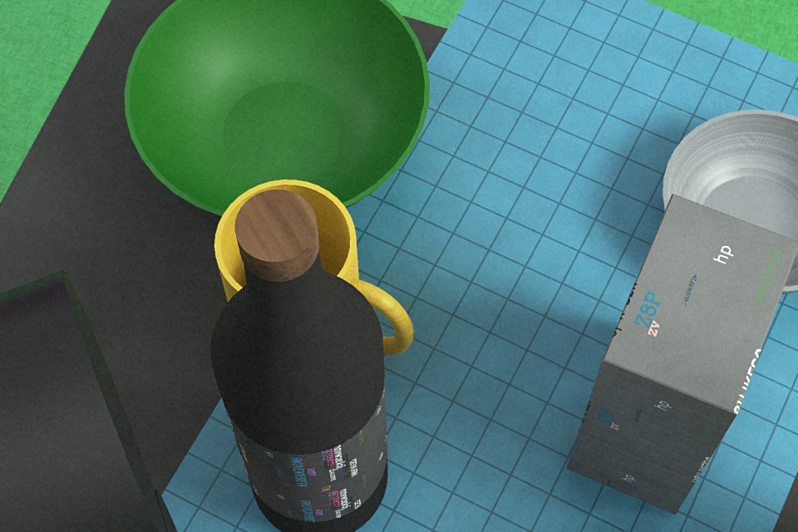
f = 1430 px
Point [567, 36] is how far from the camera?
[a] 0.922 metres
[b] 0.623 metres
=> [a]
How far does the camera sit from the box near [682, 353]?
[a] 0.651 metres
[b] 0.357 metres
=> [a]
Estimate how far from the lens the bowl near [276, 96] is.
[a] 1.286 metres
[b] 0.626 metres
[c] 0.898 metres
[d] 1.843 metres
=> [c]
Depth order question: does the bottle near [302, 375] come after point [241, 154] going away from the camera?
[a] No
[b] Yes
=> [a]
